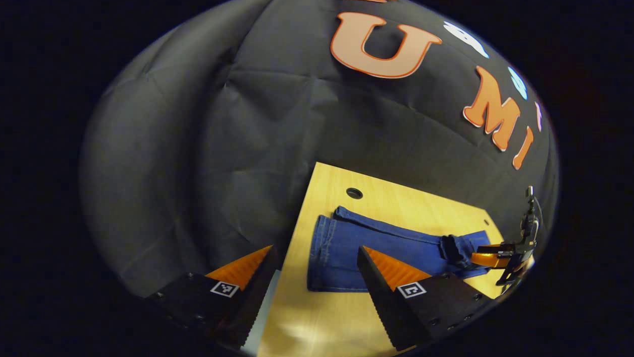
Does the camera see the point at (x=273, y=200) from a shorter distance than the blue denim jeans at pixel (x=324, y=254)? No
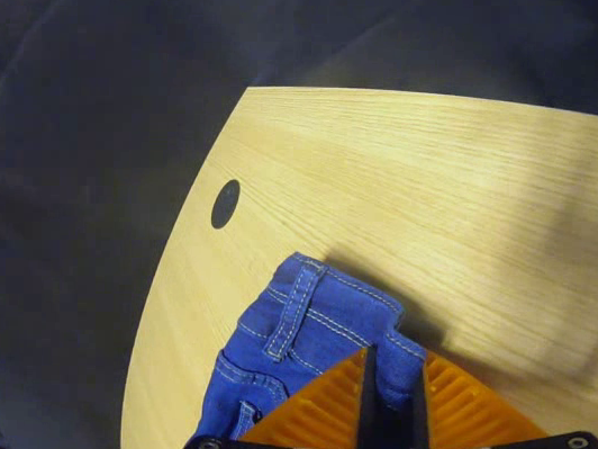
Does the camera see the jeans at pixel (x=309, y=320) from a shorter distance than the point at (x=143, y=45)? Yes
